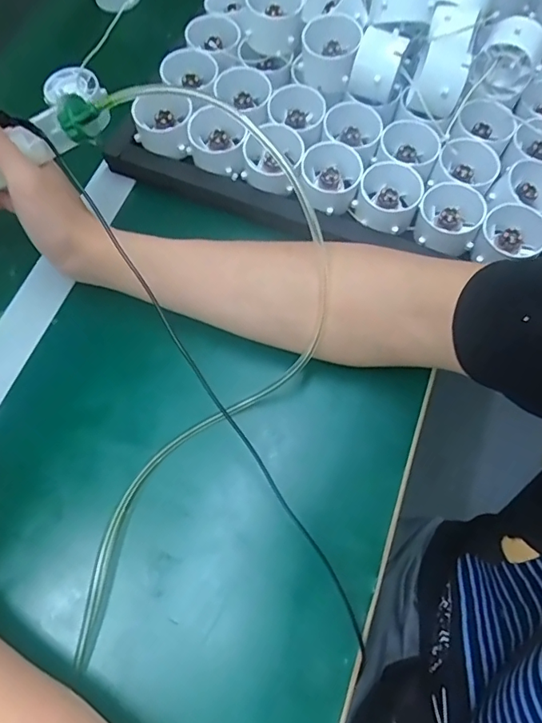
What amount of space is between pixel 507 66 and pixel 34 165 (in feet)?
1.22

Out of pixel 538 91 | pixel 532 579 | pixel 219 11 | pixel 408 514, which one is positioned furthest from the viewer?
pixel 408 514

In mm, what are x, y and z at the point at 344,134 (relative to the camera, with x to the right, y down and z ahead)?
(63, -193, 425)

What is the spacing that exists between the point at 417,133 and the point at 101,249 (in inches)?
10.81

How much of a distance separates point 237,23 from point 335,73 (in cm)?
12.7

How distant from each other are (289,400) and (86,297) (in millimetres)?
181

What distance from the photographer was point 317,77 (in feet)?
1.41

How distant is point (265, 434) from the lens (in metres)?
0.37

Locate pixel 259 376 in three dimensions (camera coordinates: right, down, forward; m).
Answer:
(-0.009, 0.011, 0.380)

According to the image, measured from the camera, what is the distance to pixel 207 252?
360 millimetres

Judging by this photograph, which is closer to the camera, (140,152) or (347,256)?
(347,256)

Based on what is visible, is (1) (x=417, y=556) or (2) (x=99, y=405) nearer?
(2) (x=99, y=405)

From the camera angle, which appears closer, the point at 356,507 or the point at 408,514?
the point at 356,507

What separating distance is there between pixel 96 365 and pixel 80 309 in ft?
0.15

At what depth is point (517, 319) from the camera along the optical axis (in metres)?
0.27

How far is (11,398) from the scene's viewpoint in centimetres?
37.6

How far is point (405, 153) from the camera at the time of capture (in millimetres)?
418

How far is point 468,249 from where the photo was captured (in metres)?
0.40

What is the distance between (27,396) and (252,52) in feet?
1.19

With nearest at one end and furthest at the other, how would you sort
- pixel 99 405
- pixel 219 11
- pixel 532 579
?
pixel 532 579 → pixel 99 405 → pixel 219 11

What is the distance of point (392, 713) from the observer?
1.420ft

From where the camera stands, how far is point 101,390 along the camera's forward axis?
0.39 metres

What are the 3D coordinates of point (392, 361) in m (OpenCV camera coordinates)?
(0.087, 0.000, 0.359)
